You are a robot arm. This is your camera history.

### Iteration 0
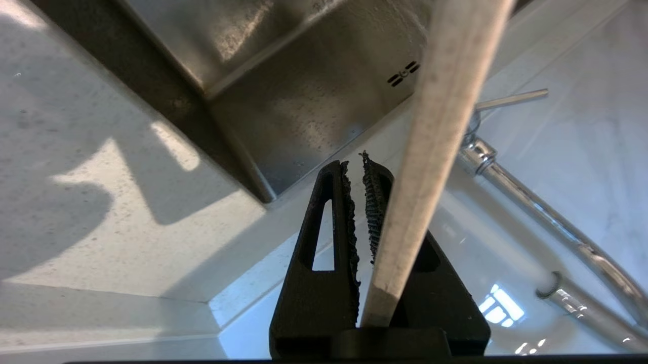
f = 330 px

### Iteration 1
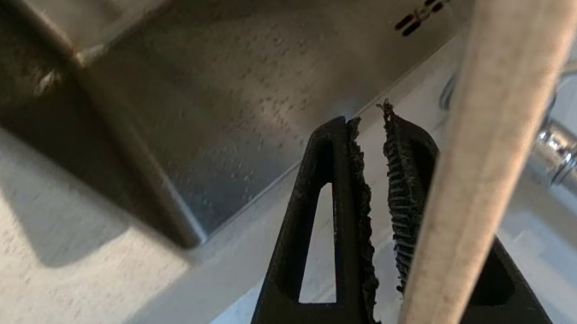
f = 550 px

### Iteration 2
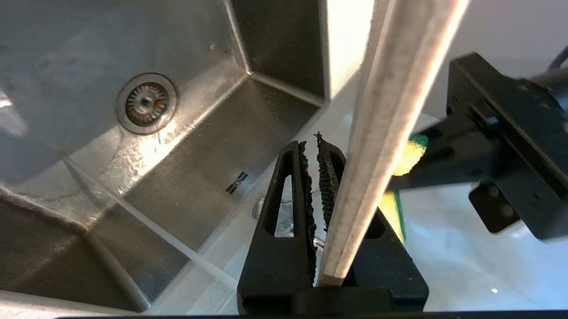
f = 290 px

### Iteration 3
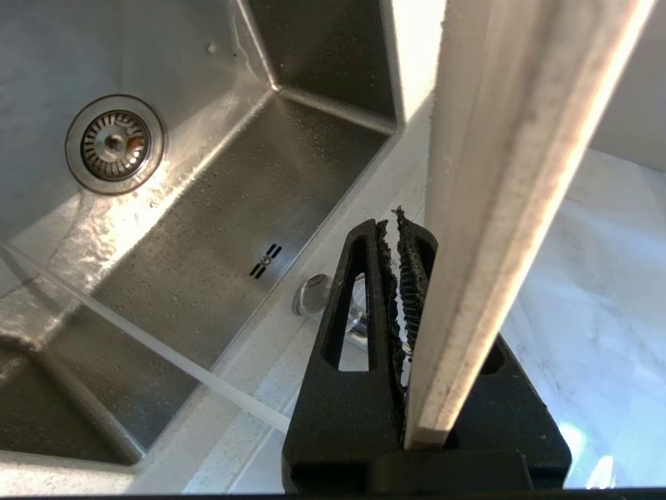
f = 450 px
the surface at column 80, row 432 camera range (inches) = 17.1
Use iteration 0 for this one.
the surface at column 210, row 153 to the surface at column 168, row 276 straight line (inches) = 5.8
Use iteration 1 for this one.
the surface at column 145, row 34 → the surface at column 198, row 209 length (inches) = 6.5
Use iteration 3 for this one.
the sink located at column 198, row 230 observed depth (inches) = 22.7
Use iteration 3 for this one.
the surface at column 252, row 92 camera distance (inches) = 25.2
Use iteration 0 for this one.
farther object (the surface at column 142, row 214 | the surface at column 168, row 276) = surface at column 168, row 276
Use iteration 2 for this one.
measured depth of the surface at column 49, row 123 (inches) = 15.7
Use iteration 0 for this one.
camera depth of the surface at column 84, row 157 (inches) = 7.8
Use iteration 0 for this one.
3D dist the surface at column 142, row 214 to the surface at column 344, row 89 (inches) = 11.7
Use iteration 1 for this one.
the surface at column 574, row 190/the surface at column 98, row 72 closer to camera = surface at column 574, row 190
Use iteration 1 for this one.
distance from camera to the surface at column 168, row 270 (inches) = 13.9
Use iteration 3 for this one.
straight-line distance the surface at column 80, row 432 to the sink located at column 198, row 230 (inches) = 10.1
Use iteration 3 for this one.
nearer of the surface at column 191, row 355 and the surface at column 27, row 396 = surface at column 27, row 396
